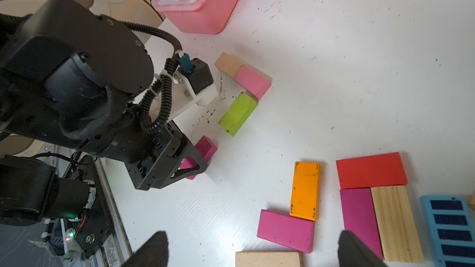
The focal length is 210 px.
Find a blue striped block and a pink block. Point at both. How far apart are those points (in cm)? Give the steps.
Blue striped block: pixel (455, 248), depth ≈ 16.8 cm
Pink block: pixel (285, 229), depth ≈ 22.7 cm
Offset across the image ≈ 12.8 cm
Depth offset = 22.7 − 16.8 = 5.9 cm
Distance = √(offset across the image² + depth offset²) = √(12.8² + 5.9²) = 14.1 cm
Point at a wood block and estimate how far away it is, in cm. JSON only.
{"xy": [398, 233], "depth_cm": 18.6}
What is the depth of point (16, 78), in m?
0.14
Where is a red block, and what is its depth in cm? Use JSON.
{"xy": [377, 171], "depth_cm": 20.8}
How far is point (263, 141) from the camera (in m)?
0.29
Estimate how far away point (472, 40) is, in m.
0.23
